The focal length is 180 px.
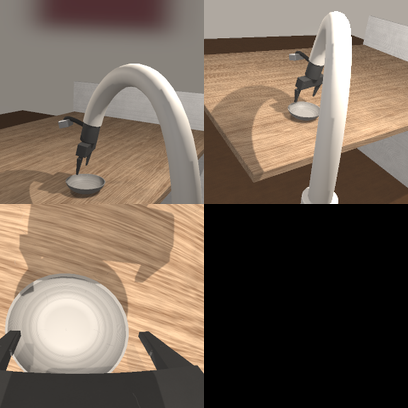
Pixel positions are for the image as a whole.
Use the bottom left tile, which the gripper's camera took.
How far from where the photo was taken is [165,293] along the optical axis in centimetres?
21.3

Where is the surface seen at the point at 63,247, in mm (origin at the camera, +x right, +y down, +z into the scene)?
(-40, -64, 188)

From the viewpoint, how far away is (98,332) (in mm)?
210

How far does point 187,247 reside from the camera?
204mm

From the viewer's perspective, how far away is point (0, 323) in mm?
198

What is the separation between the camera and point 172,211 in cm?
19.2

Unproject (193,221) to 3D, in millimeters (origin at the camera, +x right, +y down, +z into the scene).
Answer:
(119, -105, 197)

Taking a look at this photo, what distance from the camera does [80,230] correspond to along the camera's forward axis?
0.610 feet

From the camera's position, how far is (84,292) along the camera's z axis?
0.190 m

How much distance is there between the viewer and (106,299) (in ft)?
0.608
